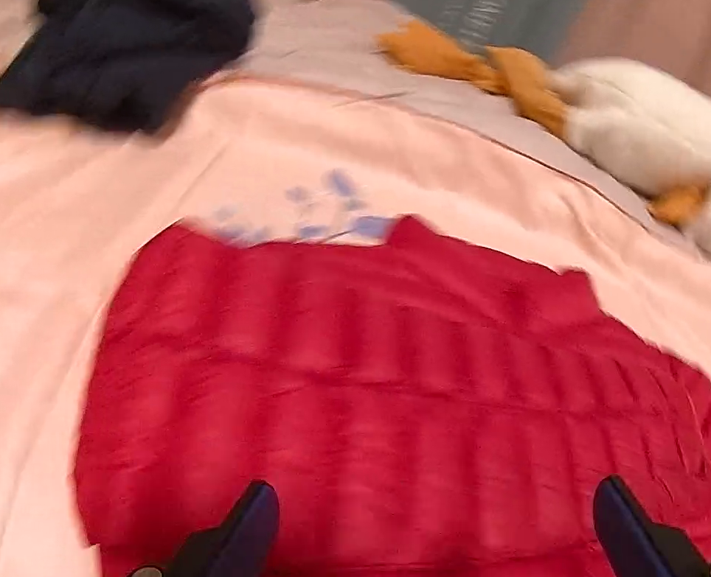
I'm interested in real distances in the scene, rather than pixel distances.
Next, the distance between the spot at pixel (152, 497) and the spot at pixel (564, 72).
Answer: ~80.5 cm
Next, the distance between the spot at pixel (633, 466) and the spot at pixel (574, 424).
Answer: ~5.1 cm
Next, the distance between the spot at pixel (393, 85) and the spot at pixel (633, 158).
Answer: ~40.3 cm
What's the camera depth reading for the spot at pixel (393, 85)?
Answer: ~56.4 cm
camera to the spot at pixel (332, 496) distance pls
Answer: ~18.5 cm
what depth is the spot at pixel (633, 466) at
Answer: ~23.3 cm
